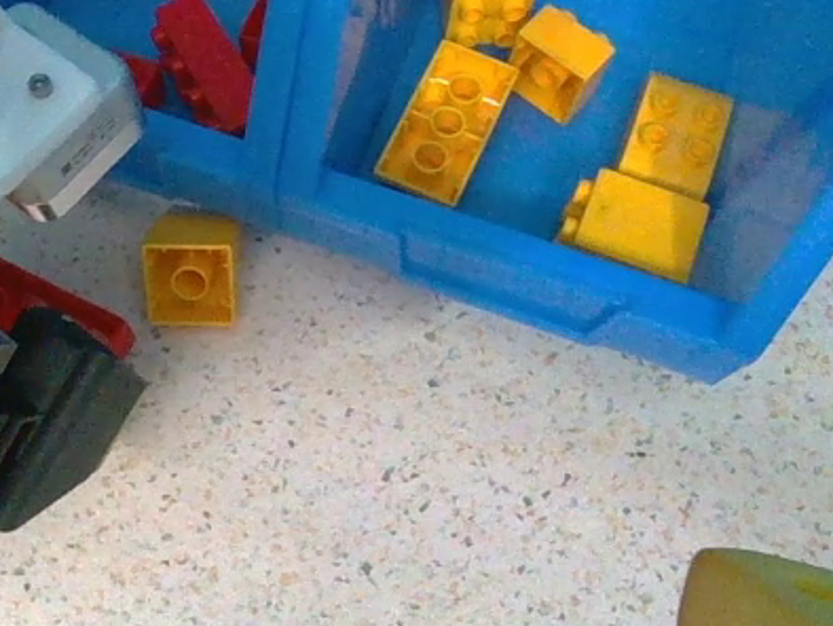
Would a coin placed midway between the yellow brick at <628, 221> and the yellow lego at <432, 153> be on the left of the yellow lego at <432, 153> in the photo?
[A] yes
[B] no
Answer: [B] no
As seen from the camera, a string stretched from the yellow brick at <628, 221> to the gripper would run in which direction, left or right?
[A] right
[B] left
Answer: [B] left
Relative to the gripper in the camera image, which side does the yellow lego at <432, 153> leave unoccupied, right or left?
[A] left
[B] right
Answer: [A] left
